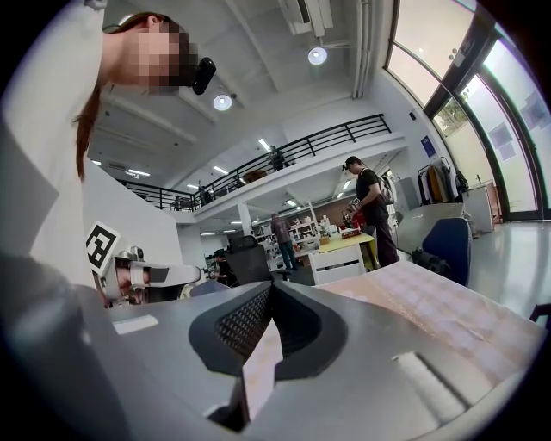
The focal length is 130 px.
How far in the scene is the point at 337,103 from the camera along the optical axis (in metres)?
3.38

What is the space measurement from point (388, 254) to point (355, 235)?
519 mm

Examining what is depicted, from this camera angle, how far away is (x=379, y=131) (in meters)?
2.87

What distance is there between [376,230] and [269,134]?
228.46 inches

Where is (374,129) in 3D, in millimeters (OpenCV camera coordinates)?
(3057, -2724, 2954)

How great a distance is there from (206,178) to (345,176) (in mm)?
7550

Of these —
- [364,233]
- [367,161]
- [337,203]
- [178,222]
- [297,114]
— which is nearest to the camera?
[364,233]

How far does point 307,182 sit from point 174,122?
18.734ft

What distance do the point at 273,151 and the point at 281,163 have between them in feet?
1.54

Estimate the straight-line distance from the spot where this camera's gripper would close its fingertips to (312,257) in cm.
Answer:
88.2

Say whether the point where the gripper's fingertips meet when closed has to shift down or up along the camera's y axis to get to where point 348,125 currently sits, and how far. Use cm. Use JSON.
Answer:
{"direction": "up", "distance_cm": 294.9}

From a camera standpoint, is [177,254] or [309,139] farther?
[309,139]

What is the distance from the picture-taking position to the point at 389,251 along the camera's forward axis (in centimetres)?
135.0

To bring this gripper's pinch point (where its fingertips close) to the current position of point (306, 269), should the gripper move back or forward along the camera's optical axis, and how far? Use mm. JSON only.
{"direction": "forward", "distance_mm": 3198}

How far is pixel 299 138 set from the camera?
3917mm

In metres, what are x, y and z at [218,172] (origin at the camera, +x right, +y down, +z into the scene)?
(-3.364, -2.724, 7.200)

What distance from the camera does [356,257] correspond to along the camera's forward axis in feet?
2.57

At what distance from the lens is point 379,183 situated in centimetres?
141.5

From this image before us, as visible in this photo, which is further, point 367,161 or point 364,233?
point 367,161

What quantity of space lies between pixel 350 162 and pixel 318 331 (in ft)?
7.12

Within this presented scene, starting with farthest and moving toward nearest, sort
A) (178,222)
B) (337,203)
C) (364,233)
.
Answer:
1. (337,203)
2. (178,222)
3. (364,233)

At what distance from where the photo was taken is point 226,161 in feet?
21.32

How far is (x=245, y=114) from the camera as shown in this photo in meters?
4.22

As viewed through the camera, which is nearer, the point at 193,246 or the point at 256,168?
the point at 256,168

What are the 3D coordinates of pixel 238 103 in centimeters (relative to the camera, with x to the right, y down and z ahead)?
(-143.6, -450.9, 405.0)

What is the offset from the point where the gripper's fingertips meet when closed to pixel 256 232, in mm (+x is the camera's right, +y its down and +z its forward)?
(-593, 422, 4286)

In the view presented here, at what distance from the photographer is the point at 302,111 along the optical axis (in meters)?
3.72
